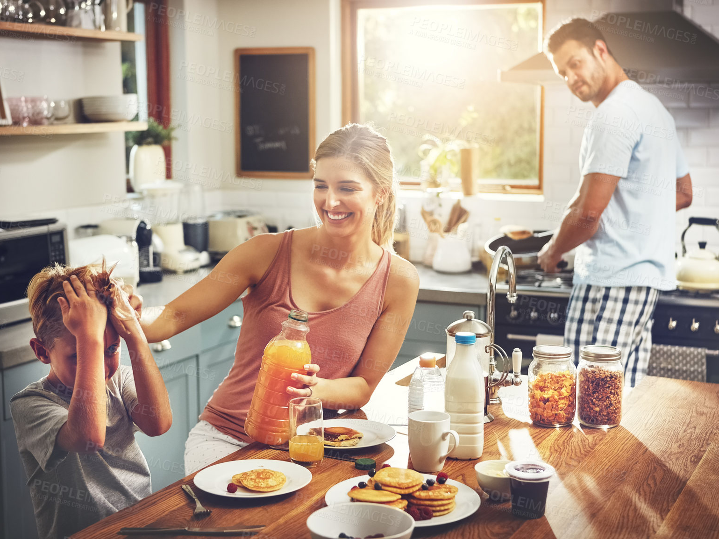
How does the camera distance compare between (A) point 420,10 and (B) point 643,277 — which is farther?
(A) point 420,10

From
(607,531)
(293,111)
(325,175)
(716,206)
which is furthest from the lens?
(293,111)

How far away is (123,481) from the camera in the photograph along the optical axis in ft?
6.11

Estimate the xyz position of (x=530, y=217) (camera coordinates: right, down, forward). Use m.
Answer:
(0.86, -0.26, 4.01)

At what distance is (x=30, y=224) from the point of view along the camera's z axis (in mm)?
2875

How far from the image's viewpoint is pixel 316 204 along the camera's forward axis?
6.92 feet

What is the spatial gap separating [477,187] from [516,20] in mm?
849

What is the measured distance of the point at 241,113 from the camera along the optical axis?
4.51 meters

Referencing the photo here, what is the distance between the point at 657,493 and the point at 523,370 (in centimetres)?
185

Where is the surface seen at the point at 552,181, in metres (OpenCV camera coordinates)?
(0.95, -0.43, 3.95)

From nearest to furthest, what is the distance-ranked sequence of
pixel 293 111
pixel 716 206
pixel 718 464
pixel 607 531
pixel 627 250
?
pixel 607 531
pixel 718 464
pixel 627 250
pixel 716 206
pixel 293 111

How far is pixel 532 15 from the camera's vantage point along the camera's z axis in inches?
157

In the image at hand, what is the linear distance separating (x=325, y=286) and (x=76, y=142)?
6.35 feet

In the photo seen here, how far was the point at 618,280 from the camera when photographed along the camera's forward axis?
115 inches

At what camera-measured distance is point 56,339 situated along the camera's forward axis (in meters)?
1.78

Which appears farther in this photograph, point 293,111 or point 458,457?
point 293,111

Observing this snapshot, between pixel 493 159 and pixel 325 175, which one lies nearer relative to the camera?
pixel 325 175

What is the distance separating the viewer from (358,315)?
6.86ft

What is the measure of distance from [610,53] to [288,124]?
6.60 feet

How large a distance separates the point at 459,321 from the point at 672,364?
174 cm

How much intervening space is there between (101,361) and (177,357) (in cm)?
150

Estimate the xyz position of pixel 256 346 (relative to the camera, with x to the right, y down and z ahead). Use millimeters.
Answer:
(-271, 202, 2110)

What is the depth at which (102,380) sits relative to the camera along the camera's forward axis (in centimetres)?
169
